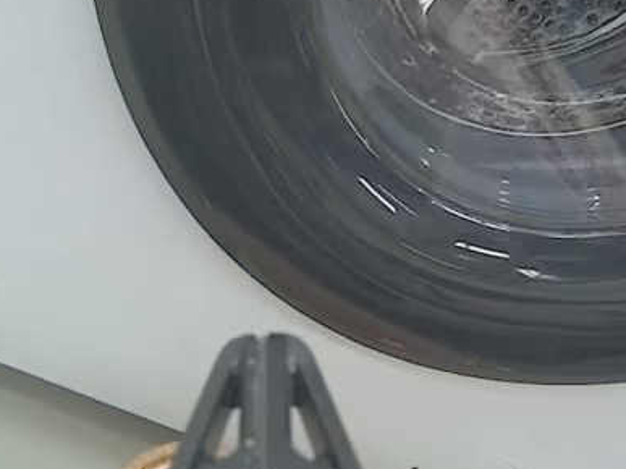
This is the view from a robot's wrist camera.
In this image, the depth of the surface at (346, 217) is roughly 47 cm.
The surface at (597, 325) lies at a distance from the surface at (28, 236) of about 37 cm.
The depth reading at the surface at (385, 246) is 47 cm.
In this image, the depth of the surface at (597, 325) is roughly 50 cm.
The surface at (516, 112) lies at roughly 49 cm from the camera.
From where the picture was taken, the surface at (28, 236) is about 51 cm away.
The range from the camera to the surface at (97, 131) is 46 cm.
